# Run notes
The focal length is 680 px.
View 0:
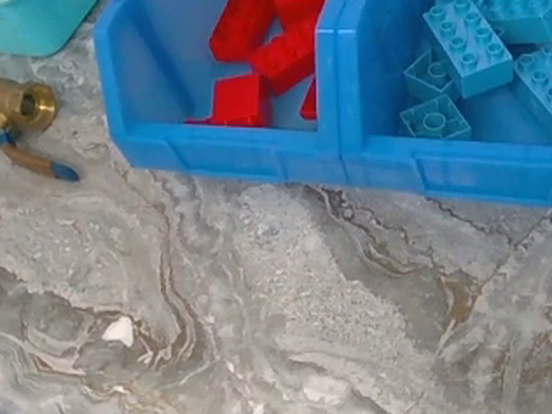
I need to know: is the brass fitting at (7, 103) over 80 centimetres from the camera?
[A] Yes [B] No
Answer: B
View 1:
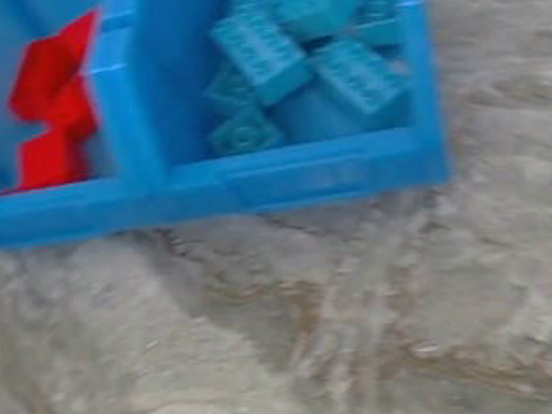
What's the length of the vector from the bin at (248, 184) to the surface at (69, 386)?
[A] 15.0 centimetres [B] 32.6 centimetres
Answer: A
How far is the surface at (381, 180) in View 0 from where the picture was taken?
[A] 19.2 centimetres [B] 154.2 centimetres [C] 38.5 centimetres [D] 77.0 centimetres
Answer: C
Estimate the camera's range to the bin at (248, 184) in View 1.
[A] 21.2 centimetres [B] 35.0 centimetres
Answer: B
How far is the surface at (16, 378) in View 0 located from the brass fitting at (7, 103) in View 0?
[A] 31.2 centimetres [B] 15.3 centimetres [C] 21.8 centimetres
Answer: C
